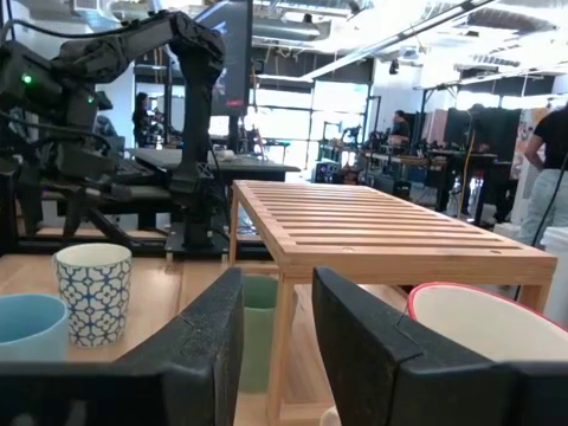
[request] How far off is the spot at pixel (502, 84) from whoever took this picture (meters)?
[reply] Around 4.947 meters.
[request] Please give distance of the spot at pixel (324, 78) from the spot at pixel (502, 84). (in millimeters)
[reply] Roughly 2172 millimeters in a straight line.
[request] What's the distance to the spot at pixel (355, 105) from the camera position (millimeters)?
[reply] 4824 millimeters or so.
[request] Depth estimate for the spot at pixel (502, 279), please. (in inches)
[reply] The depth is 14.6 inches.
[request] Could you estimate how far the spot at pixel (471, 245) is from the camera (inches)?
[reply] The camera is 15.2 inches from the spot at pixel (471, 245).
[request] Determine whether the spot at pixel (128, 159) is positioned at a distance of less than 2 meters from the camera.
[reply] yes
